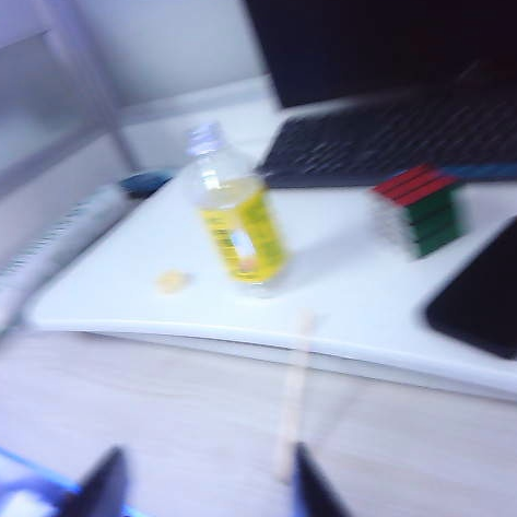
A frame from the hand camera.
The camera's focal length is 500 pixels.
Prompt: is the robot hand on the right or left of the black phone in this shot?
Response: left

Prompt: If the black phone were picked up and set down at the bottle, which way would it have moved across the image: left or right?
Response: left

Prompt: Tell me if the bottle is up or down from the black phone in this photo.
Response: up

